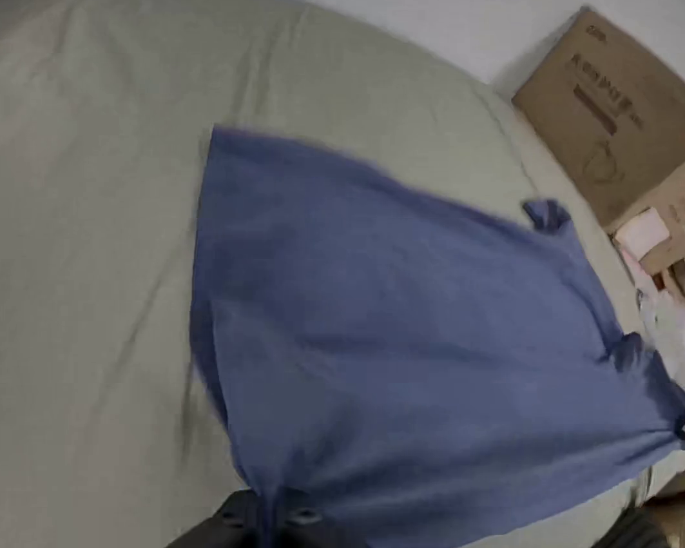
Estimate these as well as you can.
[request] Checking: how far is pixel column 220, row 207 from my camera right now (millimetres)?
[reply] It's 251mm away.
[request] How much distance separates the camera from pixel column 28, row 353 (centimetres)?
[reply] Roughly 13.8cm from the viewpoint.
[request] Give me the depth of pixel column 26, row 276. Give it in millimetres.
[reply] Roughly 159mm.
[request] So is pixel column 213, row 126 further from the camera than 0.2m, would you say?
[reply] Yes
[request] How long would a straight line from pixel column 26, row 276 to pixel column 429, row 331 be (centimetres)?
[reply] Around 27.0cm.
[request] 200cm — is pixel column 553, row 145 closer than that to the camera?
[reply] Yes
